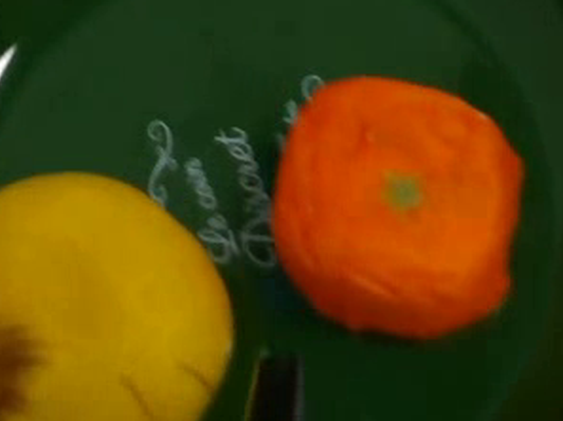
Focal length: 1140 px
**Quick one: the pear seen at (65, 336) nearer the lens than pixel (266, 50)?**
Yes.

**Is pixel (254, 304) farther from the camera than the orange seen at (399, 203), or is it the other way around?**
pixel (254, 304)

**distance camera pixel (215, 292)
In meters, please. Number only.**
0.262

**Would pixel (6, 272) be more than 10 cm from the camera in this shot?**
Yes.

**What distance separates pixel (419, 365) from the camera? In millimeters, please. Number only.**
284

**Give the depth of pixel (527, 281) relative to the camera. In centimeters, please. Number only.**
28.6

